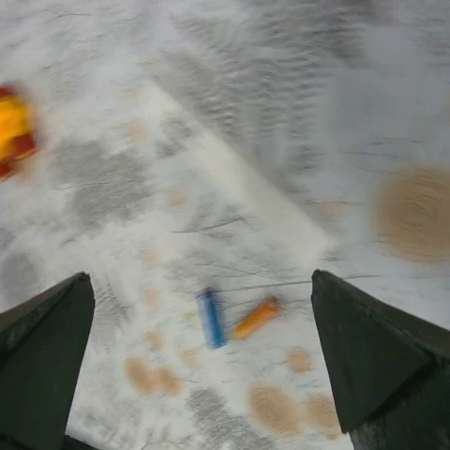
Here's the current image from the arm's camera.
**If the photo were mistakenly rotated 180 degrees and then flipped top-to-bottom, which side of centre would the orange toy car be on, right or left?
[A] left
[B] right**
B

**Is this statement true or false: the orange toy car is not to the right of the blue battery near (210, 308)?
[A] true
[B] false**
A

